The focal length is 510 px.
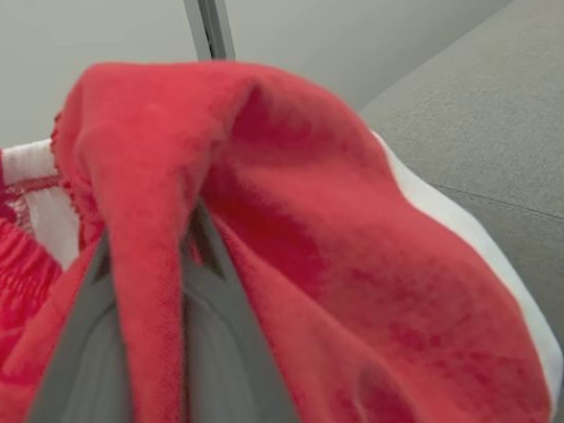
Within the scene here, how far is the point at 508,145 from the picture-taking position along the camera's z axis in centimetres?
50.0

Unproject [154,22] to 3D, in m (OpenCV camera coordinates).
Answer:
(-0.174, -0.265, 0.676)

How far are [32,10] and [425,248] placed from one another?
0.579 metres

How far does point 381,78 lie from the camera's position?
3.737 ft

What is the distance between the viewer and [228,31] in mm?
783

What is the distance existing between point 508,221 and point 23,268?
42.0 cm

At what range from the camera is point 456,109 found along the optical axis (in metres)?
0.563

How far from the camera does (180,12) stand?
704mm

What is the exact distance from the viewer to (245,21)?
0.805 meters

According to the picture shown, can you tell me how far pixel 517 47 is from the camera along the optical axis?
0.641 m

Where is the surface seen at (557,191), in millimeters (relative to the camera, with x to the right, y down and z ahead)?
(214, -17, 452)

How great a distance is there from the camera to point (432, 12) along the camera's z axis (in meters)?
1.207

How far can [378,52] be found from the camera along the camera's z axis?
1105 mm

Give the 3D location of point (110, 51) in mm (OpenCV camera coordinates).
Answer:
(-225, -213, 638)
